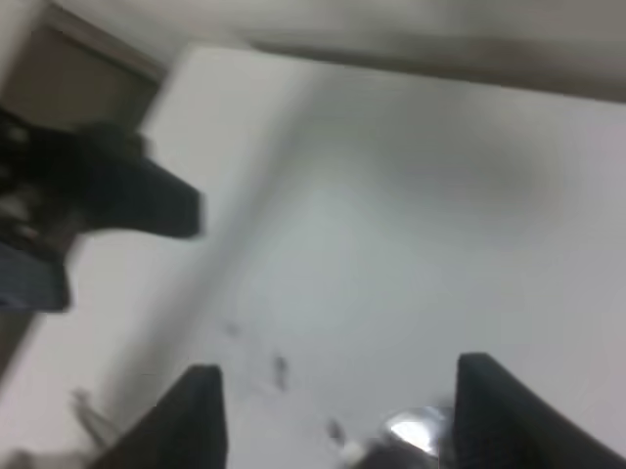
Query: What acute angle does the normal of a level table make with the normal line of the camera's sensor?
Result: 56°
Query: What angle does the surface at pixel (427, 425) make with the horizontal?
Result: 32°
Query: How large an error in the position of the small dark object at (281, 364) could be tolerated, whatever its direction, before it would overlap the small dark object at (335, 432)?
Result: 4.8 centimeters
